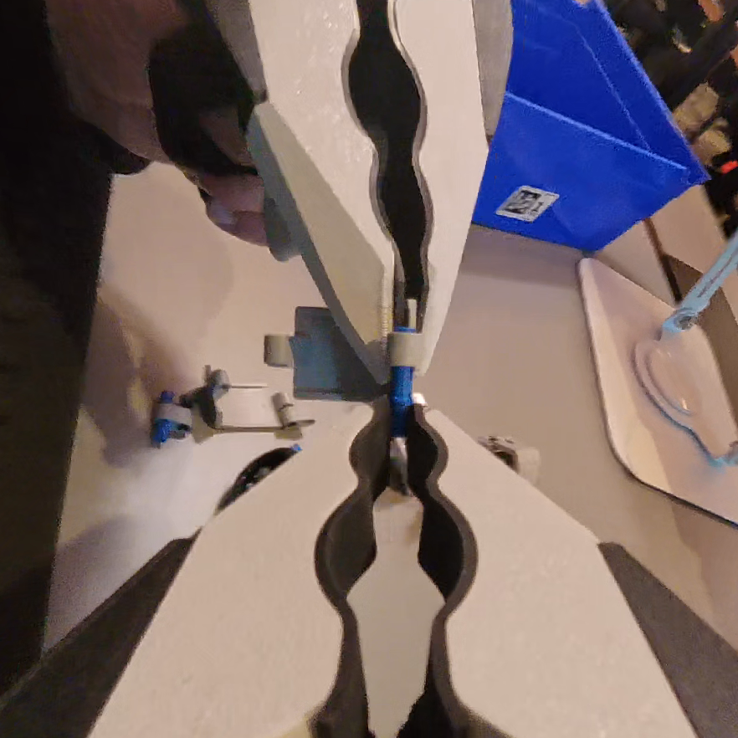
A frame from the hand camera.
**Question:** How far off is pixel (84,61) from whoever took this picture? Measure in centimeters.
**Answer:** About 23.7 centimeters.

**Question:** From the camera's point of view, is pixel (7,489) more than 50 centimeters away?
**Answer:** No.

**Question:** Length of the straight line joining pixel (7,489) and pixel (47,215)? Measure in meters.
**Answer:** Looks like 0.125 meters.

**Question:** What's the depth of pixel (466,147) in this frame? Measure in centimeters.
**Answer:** I'd say 17.5 centimeters.

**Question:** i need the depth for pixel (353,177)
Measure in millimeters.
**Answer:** It's about 157 millimeters away.

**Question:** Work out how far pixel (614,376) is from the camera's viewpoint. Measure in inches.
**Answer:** Somewhere near 20.0 inches.

